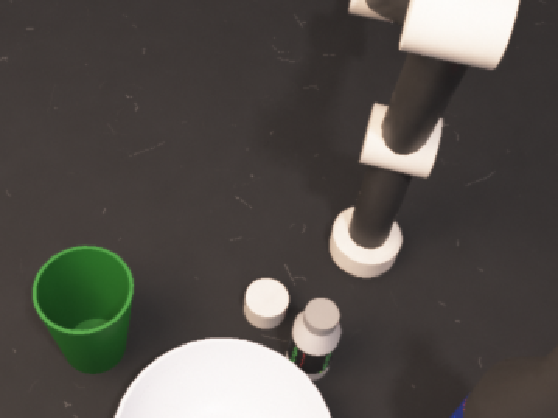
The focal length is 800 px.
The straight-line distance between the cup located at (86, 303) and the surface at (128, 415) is 12.4 cm.
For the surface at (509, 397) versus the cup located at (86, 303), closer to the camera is the surface at (509, 397).
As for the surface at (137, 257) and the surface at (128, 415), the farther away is the surface at (137, 257).
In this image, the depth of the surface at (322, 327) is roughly 68.4 cm.
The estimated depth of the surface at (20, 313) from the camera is 76.8 cm.
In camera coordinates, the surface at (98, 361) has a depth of 71.0 cm.
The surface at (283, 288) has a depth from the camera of 78.4 cm.
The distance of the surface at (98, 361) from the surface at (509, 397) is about 35.7 cm.
